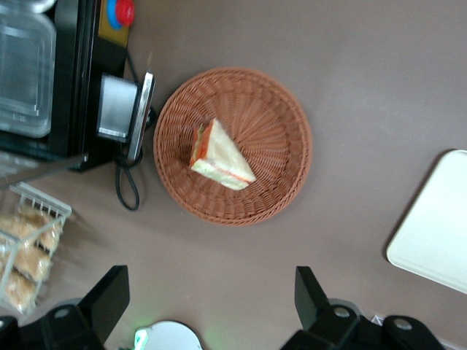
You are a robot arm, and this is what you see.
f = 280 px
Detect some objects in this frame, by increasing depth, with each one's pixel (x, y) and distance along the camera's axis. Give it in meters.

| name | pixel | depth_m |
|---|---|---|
| black appliance | [88, 48] | 0.429 |
| clear plastic container | [28, 39] | 0.444 |
| sandwich | [215, 156] | 0.462 |
| brown wicker basket | [267, 124] | 0.538 |
| white cutting board | [430, 241] | 0.582 |
| wrapped bread roll | [20, 227] | 0.583 |
| wrapped bread roll | [31, 261] | 0.609 |
| white wire basket | [19, 291] | 0.610 |
| wrapped bread roll | [20, 292] | 0.611 |
| wrapped bread roll | [49, 239] | 0.615 |

